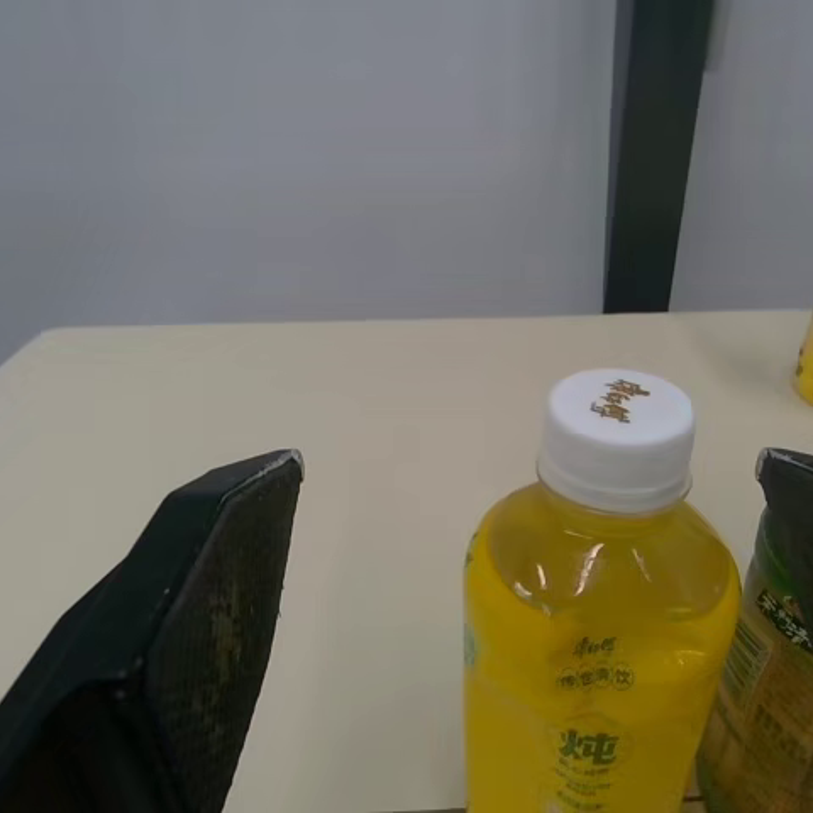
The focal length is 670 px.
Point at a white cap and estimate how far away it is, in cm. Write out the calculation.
Pixel: (615, 453)
Edges: (543, 433), (691, 449)
Size in pixels = sqrt((691 - 543)**2 + (449 - 433)**2) = 149 px
Actual size ~ 2.7 cm
Depth = focal length * actual size / size in pixels = 670 * 2.7 / 149 = 12.1 cm
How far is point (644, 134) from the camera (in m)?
0.636
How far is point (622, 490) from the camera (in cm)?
12.1
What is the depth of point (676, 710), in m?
0.136
